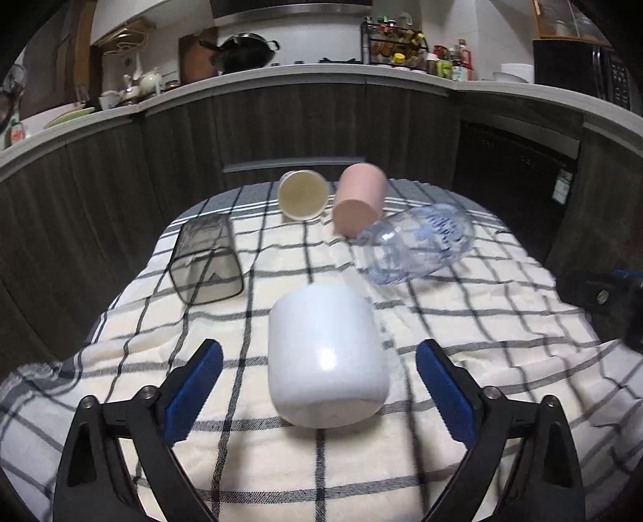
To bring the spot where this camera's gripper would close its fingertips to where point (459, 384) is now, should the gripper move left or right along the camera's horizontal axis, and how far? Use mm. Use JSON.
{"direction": "right", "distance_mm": 51}

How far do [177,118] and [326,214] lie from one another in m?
0.903

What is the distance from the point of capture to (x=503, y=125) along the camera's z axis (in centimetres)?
50.8

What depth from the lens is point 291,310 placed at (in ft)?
0.425

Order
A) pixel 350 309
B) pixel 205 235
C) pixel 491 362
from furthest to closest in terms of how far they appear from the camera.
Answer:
pixel 205 235 → pixel 491 362 → pixel 350 309

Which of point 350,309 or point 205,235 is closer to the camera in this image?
point 350,309

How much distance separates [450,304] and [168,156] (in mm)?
1150

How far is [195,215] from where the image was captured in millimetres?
389

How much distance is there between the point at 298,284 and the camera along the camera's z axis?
0.243 metres

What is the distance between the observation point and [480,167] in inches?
27.71

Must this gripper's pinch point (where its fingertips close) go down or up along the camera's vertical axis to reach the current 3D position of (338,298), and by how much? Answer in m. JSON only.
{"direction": "up", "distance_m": 0.021}

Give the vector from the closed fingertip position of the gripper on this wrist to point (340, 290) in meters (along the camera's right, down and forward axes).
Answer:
(0.012, -0.025, 0.006)

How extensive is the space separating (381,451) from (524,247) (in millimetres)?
721

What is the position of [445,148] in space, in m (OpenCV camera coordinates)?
(0.538, -0.529, 0.860)

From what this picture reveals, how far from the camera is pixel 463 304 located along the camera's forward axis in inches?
8.27

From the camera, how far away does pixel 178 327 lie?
19.4cm

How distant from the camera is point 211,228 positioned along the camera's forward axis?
23.0cm

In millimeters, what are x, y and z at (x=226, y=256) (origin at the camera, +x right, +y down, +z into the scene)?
(-79, -14, 200)

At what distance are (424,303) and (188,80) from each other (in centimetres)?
171.1

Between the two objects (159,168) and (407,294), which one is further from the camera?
(159,168)

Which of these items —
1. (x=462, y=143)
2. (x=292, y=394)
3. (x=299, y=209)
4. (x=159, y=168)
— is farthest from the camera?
(x=159, y=168)

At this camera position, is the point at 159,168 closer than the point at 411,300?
No

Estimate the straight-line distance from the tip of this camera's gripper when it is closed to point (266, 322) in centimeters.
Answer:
8.6

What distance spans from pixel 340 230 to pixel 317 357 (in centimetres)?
22.3

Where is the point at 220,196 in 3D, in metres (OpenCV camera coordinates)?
(-0.199, -0.153, 0.454)

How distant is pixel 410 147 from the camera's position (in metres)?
0.875

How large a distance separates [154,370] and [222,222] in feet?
0.529
